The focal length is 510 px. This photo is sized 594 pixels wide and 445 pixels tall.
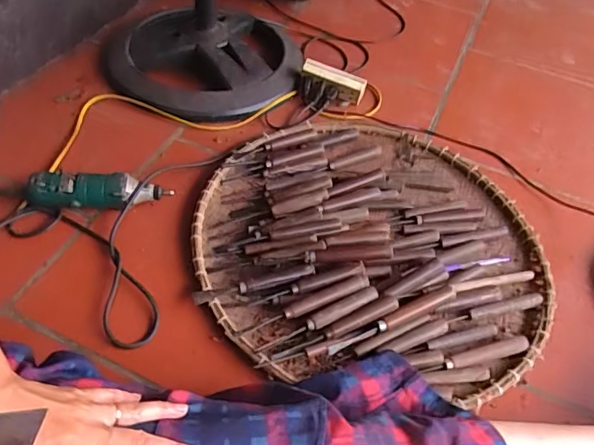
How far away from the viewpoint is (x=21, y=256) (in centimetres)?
71.2

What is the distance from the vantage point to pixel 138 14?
1137mm

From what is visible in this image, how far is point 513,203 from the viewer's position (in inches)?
34.28

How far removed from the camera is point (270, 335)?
67.4cm

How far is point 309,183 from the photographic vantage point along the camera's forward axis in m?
0.814

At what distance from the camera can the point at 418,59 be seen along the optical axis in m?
1.176

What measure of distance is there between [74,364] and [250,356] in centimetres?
22.2

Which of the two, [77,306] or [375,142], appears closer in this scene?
[77,306]

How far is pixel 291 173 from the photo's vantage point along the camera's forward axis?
34.29 inches

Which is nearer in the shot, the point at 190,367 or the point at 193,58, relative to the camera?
the point at 190,367

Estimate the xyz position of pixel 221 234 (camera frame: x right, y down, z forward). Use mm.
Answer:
(-113, 18, 767)

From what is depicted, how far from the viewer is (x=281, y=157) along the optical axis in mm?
866

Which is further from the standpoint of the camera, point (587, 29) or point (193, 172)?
point (587, 29)

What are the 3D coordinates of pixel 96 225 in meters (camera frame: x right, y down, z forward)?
(-0.301, 0.004, 0.761)

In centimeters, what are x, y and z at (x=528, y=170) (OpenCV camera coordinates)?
(43.2, -9.7, 98.3)

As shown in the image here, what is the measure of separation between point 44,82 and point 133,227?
42.6cm

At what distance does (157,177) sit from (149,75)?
11.50 inches

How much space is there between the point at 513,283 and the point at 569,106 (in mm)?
566

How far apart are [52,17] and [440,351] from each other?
34.90 inches

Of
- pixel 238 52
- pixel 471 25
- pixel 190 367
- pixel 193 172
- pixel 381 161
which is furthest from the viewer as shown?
pixel 471 25

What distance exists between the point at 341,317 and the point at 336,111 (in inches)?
19.03

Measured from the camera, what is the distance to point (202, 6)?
101.8cm

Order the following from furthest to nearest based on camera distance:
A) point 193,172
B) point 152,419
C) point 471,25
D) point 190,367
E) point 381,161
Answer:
point 471,25 > point 381,161 > point 193,172 > point 190,367 > point 152,419
